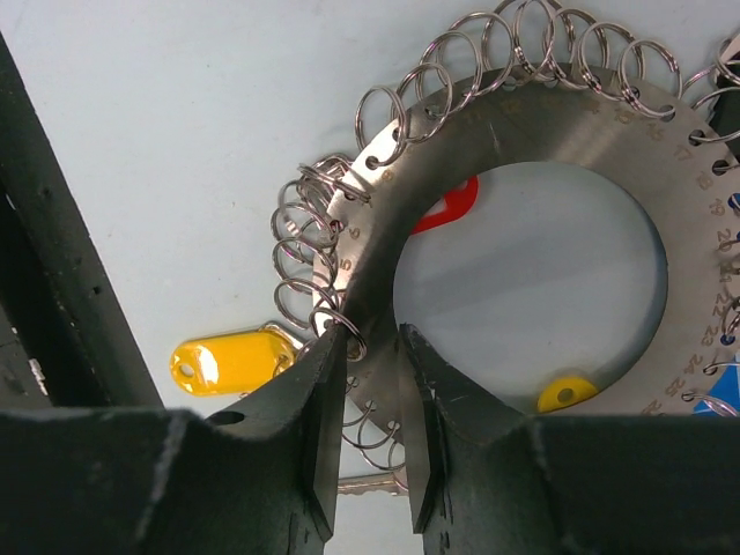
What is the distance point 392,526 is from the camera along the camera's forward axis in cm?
19.8

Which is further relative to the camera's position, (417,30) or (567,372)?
(567,372)

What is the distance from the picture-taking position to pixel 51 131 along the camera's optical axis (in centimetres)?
14.7

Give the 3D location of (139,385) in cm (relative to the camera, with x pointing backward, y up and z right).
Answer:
(-18.1, -4.3, -9.5)

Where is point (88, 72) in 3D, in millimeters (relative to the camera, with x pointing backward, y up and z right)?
(-142, 66, -91)

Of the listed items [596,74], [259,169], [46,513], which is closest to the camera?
[46,513]

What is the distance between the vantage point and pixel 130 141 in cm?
14.8

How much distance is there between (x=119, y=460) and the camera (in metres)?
0.03

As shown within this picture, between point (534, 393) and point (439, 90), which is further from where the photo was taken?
point (534, 393)

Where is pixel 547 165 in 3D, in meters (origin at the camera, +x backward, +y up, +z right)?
(-0.143, 0.036, 0.055)

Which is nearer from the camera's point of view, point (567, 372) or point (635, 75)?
point (635, 75)

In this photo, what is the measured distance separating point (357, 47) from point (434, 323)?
0.09 metres

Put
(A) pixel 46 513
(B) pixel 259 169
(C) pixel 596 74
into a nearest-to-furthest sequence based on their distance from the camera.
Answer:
(A) pixel 46 513 → (C) pixel 596 74 → (B) pixel 259 169

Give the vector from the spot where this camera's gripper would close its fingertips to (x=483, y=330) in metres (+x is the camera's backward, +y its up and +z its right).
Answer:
(-0.013, -0.001, 0.040)

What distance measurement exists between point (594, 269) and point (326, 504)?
0.12 metres

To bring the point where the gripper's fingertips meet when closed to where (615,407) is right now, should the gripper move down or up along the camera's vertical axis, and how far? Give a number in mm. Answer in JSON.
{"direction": "down", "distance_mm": 27}

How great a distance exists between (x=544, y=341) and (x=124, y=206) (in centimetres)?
15.5

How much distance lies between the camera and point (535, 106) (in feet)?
0.42

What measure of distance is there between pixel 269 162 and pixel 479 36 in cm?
7.4

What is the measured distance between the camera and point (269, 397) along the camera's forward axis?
0.281ft

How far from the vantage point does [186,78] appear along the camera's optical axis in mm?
141

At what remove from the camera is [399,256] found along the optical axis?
0.473ft

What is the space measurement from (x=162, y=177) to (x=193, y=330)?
56 millimetres

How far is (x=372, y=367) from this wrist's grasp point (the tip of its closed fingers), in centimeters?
1.5

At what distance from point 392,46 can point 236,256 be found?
85 mm

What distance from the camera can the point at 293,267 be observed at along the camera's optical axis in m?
0.16

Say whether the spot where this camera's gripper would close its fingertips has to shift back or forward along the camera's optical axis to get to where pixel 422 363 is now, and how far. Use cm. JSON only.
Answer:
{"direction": "back", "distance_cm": 4.5}
